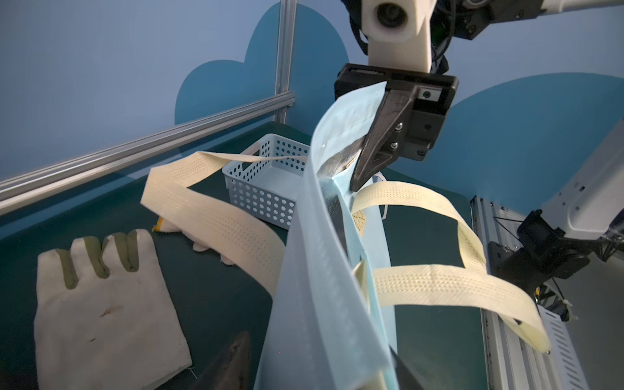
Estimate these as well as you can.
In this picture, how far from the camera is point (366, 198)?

~7.1 inches.

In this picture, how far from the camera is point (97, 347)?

~9.6 inches.

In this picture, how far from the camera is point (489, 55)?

~20.5 inches.

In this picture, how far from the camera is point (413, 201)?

~6.7 inches.

